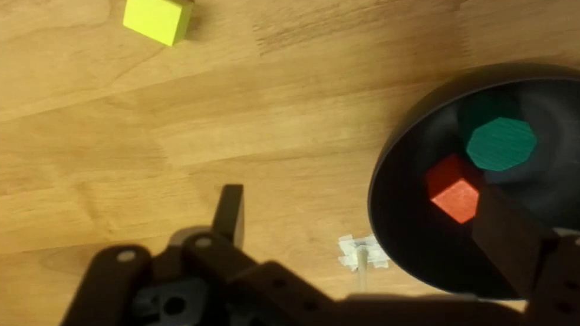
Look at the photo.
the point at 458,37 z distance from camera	0.274 m.
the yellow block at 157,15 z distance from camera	0.266 m.
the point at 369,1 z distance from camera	0.269 m.
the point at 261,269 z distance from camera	0.096 m.
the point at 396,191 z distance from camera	0.320 m.
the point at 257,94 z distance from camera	0.320 m.
